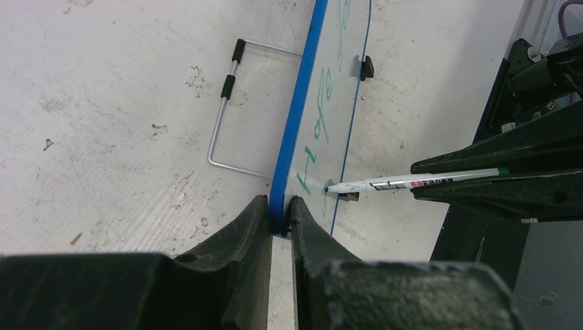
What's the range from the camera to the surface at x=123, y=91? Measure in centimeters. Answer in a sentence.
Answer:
The surface at x=123, y=91 has a depth from the camera of 30.4 centimeters.
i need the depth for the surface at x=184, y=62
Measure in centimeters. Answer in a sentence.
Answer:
The camera sees the surface at x=184, y=62 at a depth of 32.8 centimeters.
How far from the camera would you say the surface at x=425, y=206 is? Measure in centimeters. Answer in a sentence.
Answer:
From where the picture was taken, the surface at x=425, y=206 is about 38.0 centimeters away.
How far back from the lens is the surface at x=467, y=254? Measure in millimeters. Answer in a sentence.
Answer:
The distance between the lens and the surface at x=467, y=254 is 384 millimeters.
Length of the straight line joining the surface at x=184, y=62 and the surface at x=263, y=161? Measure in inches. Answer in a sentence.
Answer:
Measured in 3D, the distance from the surface at x=184, y=62 to the surface at x=263, y=161 is 5.6 inches.
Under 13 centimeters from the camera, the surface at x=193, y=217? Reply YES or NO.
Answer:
NO
